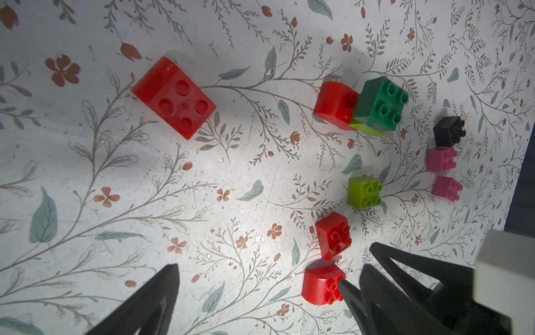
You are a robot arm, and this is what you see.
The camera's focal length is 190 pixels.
- hand lateral shift for the dark green brick seen at 380,102: Right by 93 mm.
- the red curved brick seen at 336,105 distance from fingertips: 152 mm.
- Vertical direction from the tool axis to the dark green brick seen at 380,102 in wrist view: Up.
- the black brick seen at 449,131 left-right offset from the fingertips: Right by 266 mm.
